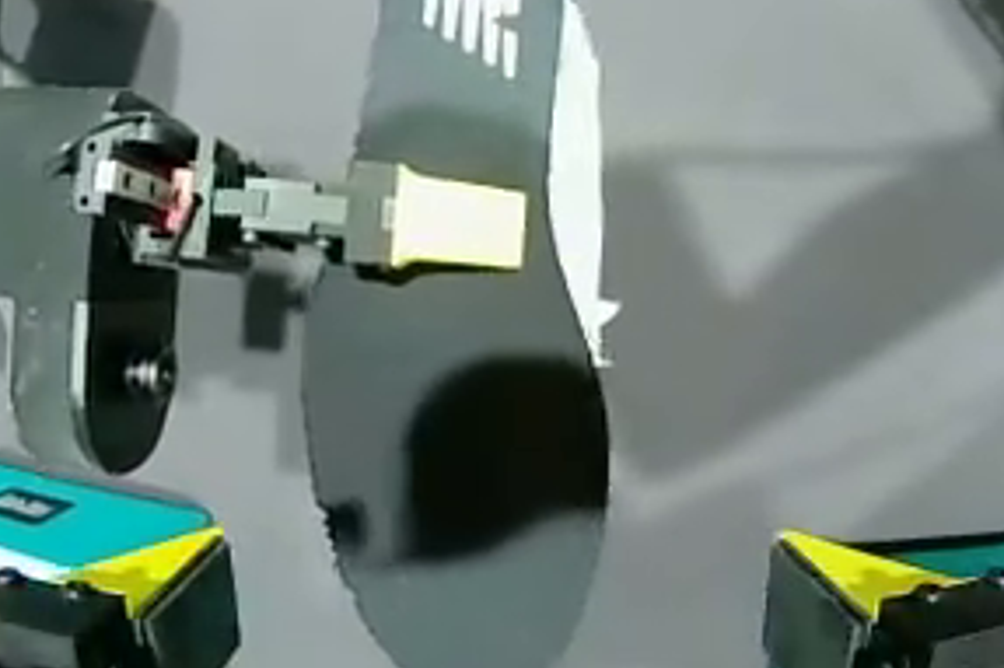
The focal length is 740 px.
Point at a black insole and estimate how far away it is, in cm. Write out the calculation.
Position in the image: (456, 414)
Edges: (313, 294), (561, 273)
Apparent size = sqrt((561 - 313)**2 + (294 - 273)**2) = 249 px
Actual size ~ 7.2 cm
Distance = focal length * actual size / apparent size = 740 * 7.2 / 249 = 21.4 cm
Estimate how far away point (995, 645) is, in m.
0.062
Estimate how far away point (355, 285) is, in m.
0.207
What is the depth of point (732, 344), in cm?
47.1
